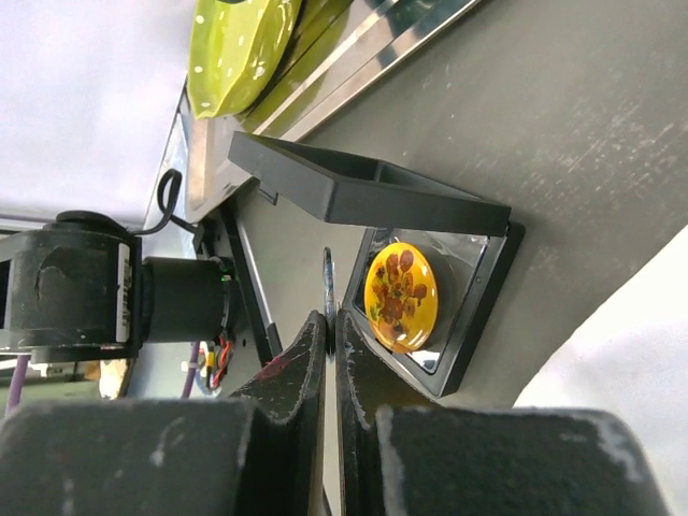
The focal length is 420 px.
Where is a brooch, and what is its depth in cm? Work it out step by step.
Location: (402, 296)
Opposite edges: (400, 242), (400, 352)
Apparent span = 352 - 242 = 110 px
Real span: about 4.3 cm
Distance = focal length * real span / apparent span = 420 * 4.3 / 110 = 16.4 cm
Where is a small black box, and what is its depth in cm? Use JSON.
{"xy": [486, 290], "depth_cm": 14.1}
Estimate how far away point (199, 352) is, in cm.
37.8
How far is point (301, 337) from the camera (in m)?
0.117
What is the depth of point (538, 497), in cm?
3.0
